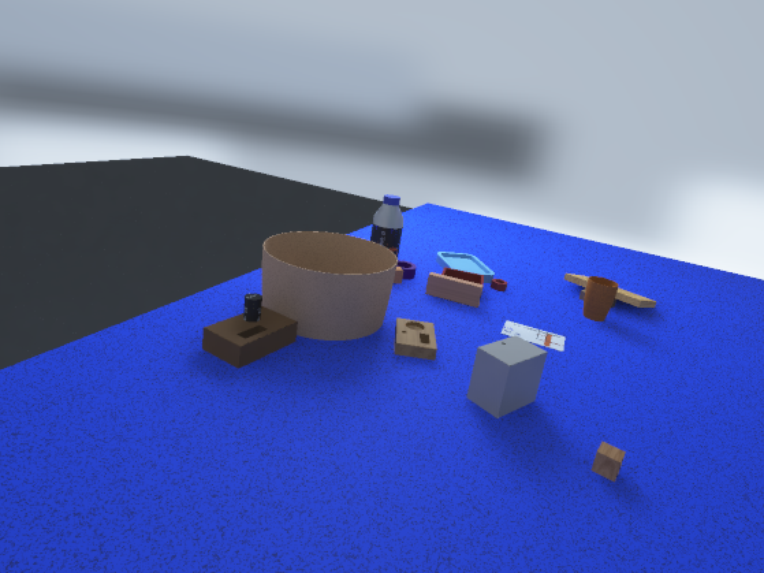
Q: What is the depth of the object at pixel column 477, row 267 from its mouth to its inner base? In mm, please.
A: 8
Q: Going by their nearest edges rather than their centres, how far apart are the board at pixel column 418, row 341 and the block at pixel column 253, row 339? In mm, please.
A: 120
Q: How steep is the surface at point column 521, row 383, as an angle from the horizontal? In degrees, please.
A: 90
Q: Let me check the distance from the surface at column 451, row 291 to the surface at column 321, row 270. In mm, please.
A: 208
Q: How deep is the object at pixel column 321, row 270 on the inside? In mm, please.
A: 82
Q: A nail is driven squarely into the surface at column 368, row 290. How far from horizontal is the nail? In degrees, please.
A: 2
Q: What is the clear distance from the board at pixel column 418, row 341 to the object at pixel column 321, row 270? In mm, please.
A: 16
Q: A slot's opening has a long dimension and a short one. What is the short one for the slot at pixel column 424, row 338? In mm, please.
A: 12
